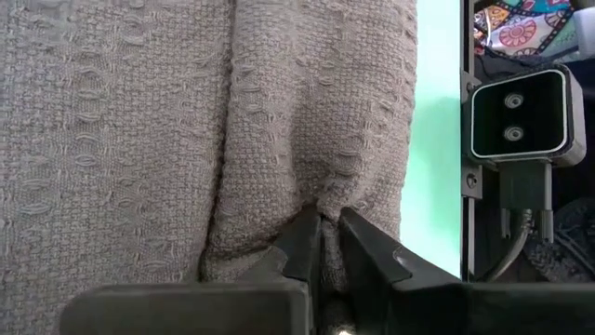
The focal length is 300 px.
In the end effector's frame, what displacement reaches the roll @ [321, 190]? 0.003 m to the left; 0.013 m up; 0.000 m back
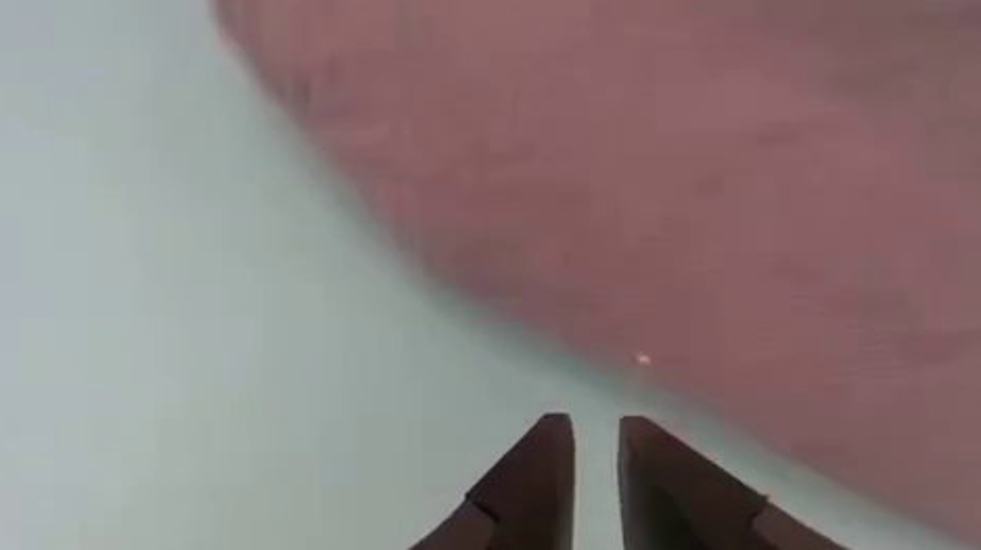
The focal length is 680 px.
In the end effector's frame, what displacement reaches the towel @ [797, 180]? 0.065 m to the right; 0.028 m up; 0.095 m forward
